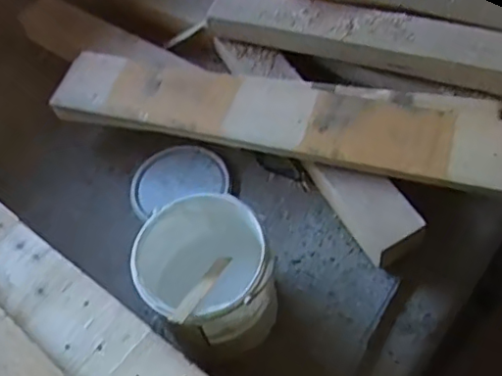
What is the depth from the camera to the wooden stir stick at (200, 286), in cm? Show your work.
Opposite edges: (226, 257), (174, 322)
Actual span across the view ≈ 11.3 cm
Apparent span = √((226 − 174)² + (322 − 257)²) = 83 px
Focal length ≈ 600 px
Distance from the camera = focal length × actual span ÷ apparent span = 600 × 11.3 ÷ 83 = 81.7 cm
